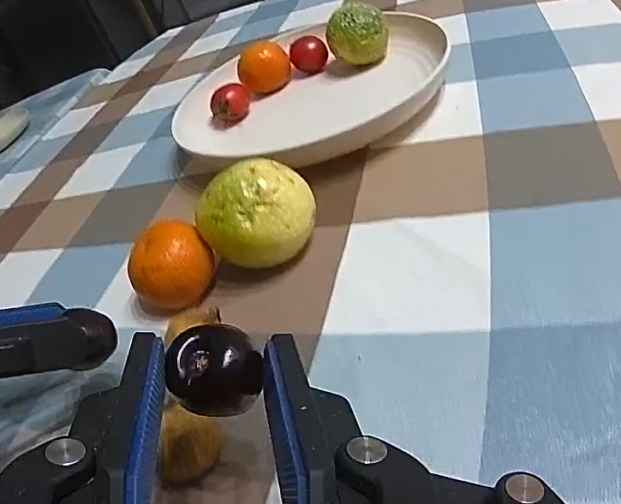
how much farther the point at (164,10) is than the point at (277,47): 71 inches.
how much farther the point at (50,109) is than the point at (448,177): 28 inches.
how much farther the point at (116,79) is than the point at (528,169): 14 inches.
